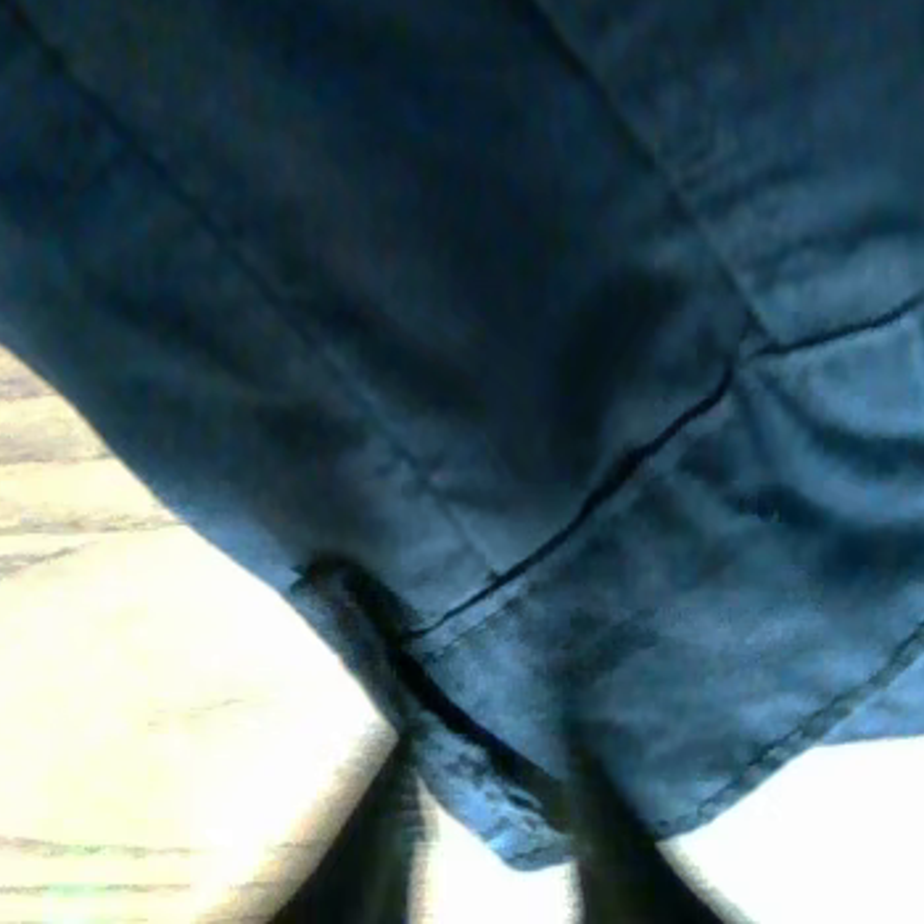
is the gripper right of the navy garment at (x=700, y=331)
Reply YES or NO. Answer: NO
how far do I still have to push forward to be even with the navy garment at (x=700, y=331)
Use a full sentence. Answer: Only counting the approach direction, the navy garment at (x=700, y=331) is forward of the fingertip plane by 0.008 m.
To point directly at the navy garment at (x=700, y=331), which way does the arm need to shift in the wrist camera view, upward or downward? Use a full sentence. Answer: In my own camera frame, to point at the navy garment at (x=700, y=331) I have to go up.
